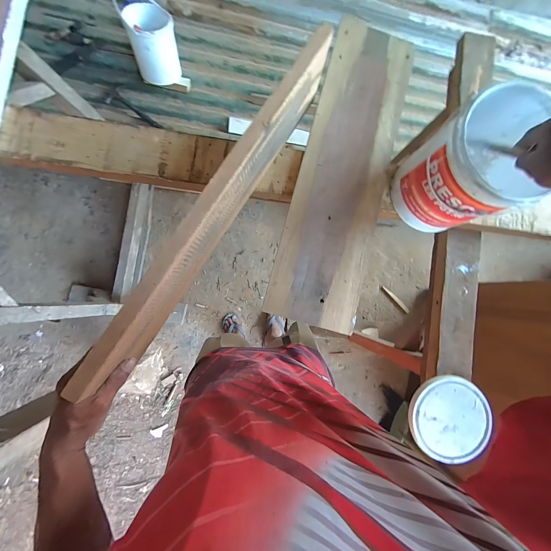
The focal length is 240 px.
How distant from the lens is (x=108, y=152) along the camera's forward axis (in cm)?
51.3

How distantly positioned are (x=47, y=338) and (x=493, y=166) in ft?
6.182

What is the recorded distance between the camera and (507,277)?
145.2 cm

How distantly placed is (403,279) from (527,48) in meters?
1.344

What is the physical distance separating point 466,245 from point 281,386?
0.537 meters

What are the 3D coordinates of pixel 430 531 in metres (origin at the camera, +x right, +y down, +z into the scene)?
(0.113, 0.186, 0.178)

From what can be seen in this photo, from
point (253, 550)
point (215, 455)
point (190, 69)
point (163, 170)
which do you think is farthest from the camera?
point (190, 69)

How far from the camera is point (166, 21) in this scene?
96.8 centimetres

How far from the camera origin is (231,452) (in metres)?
0.248

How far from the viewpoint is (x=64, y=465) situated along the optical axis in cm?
30.9

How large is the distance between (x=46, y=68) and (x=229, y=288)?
1.033 meters

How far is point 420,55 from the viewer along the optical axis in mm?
1284

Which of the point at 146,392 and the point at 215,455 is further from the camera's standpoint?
the point at 146,392

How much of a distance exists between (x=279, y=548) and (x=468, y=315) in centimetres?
60.8

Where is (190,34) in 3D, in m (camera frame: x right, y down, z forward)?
(-0.393, -1.113, 1.131)

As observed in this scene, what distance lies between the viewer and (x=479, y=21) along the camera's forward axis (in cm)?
124.1

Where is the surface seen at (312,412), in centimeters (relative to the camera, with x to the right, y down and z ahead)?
(5.0, 18.6, 33.2)

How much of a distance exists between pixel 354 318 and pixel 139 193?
1.263 metres

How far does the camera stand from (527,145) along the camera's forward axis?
33.7cm

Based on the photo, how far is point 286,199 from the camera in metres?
0.525

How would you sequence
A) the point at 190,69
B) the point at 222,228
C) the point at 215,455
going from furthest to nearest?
the point at 190,69, the point at 222,228, the point at 215,455

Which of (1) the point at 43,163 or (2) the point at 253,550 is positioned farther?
(1) the point at 43,163
